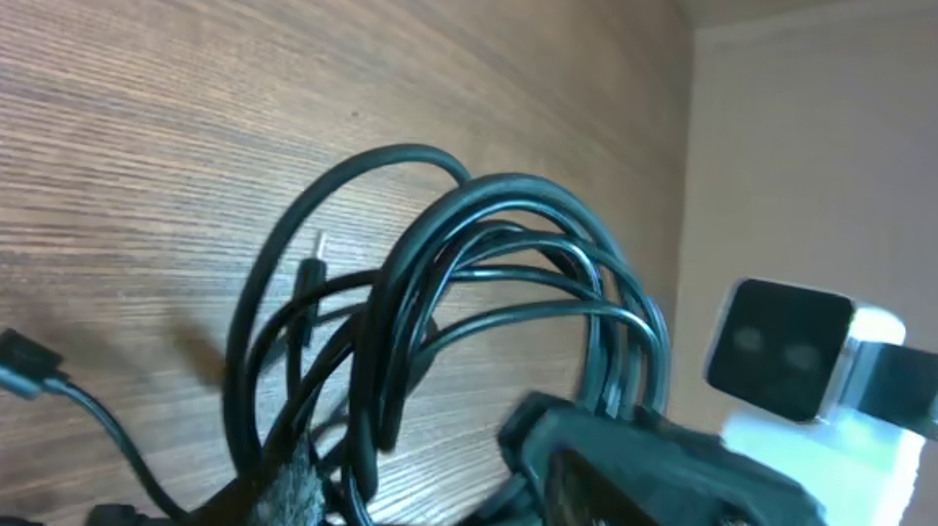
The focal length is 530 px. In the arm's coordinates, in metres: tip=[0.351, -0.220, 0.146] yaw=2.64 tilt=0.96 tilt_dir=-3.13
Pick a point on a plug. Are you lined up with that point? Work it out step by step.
Plug: pixel (17, 366)
Where the gripper would land if lowered straight down: (100, 354)
Offset right in the image ≈ -0.026 m
Offset up in the image ≈ -0.001 m
Image right, in the arm's axes = (cos(yaw), sin(yaw)) = (cos(2.64), sin(2.64)) = (-0.877, 0.481)
Image up, in the arm's axes = (-sin(yaw), cos(yaw)) = (-0.481, -0.877)
Move = offset right * image right + offset up * image up = -0.026 * (-0.877, 0.481) + (-0.001) * (-0.481, -0.877) = (0.023, -0.012) m
Goal = tip + move = (0.351, -0.220) + (0.023, -0.012) = (0.374, -0.232) m
Distance to move = sqrt(0.023^2 + (-0.012)^2) = 0.026 m
Lined up (within 0.02 m)? 0.026 >= 0.02, so no
